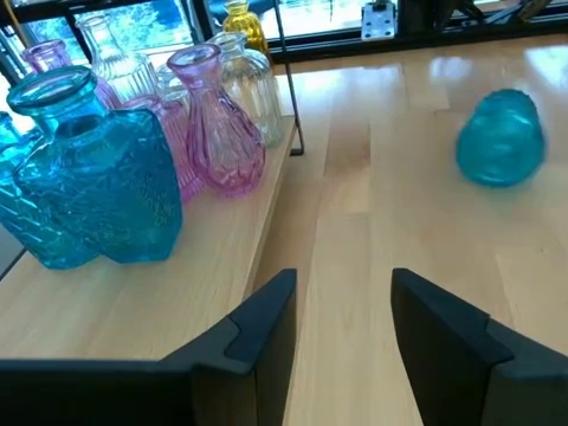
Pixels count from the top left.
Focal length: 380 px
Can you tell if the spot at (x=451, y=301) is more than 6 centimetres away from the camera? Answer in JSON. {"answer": true}
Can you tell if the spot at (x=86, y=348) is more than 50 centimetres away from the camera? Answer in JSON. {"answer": false}
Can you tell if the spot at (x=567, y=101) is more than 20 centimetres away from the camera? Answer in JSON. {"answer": true}
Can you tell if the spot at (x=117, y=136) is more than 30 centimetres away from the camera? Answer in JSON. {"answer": false}
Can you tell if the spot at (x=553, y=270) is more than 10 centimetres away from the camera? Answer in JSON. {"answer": true}
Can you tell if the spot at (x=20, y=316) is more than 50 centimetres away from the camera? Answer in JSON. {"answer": false}
